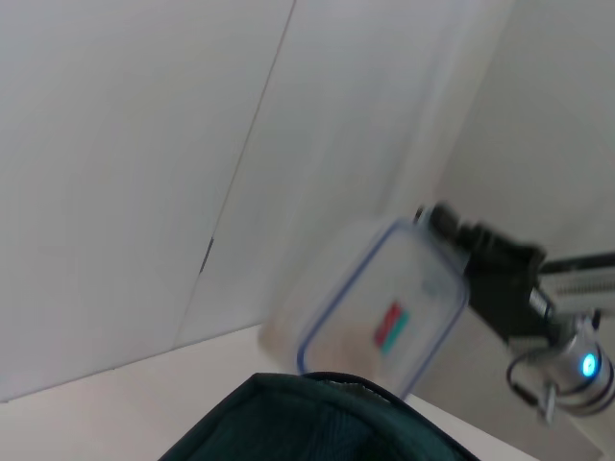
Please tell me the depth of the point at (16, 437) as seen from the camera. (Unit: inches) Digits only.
17.2
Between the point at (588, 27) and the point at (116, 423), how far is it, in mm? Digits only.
1384
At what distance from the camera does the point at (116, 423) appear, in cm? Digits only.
50.4
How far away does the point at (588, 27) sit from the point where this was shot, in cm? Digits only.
139.5
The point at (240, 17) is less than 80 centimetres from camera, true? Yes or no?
yes
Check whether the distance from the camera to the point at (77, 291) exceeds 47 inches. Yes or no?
no
